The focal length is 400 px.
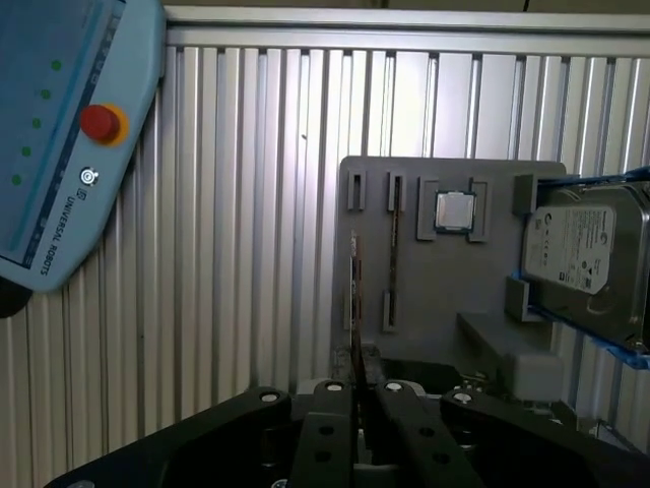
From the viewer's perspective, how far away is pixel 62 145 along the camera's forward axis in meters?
0.361

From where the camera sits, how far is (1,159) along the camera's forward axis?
0.366m

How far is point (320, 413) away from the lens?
0.100 meters

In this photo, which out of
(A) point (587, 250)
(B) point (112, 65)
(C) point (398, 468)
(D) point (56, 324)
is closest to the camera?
(C) point (398, 468)

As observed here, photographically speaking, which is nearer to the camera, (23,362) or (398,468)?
(398,468)

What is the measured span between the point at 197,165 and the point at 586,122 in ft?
1.199

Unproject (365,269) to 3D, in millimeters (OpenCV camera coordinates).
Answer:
(37, 20, 381)

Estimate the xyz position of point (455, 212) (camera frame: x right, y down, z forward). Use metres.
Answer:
(0.116, -0.032, 0.359)

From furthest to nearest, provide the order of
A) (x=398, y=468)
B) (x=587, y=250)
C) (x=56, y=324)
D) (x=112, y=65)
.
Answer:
1. (x=56, y=324)
2. (x=112, y=65)
3. (x=587, y=250)
4. (x=398, y=468)

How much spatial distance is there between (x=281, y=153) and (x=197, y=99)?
0.317 feet

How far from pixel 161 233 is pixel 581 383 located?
0.437m

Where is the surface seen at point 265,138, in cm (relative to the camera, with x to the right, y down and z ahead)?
(-5.7, -10.4, 38.1)

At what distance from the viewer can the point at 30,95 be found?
1.175 ft

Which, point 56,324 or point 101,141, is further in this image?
point 56,324

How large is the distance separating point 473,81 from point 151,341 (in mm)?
402

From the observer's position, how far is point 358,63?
36.9cm

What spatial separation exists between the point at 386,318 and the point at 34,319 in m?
0.363

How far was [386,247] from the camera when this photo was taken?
37.8 centimetres

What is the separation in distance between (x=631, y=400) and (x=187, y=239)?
0.461 meters

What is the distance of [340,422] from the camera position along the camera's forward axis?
0.313ft

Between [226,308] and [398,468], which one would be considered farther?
[226,308]

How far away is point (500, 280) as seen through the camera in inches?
14.75

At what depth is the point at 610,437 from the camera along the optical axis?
1.198ft
